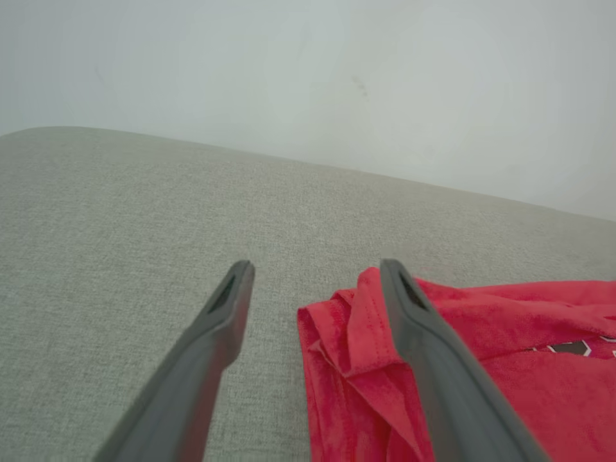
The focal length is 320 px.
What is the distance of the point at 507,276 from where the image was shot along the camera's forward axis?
0.878 ft

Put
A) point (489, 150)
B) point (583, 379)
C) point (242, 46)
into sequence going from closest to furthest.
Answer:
point (583, 379), point (242, 46), point (489, 150)

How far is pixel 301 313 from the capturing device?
0.639 ft

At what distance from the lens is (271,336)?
186 millimetres

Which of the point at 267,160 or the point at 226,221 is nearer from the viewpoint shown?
the point at 226,221

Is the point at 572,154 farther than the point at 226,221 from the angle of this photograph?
Yes

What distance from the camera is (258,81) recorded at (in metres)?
0.498

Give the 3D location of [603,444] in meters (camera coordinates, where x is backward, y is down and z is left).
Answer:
(-0.165, 0.118, -0.162)

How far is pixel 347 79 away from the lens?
49.8 cm

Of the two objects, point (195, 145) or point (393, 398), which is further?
point (195, 145)

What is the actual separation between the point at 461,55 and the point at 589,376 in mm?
471

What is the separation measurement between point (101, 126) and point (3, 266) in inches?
17.34

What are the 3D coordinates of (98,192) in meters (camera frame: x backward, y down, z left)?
(-0.266, -0.033, 0.180)

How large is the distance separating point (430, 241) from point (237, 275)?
0.776 feet

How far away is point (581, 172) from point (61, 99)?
971mm

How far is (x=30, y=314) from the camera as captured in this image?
17.0 centimetres

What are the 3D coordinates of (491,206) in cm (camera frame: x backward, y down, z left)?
(-37.5, -3.0, -21.9)

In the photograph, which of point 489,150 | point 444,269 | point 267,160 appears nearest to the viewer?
point 444,269

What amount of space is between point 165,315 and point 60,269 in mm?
79

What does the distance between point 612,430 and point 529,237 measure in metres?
0.206

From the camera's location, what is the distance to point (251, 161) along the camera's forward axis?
0.368m

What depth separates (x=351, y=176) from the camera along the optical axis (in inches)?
14.65

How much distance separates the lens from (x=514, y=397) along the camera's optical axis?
18.0cm
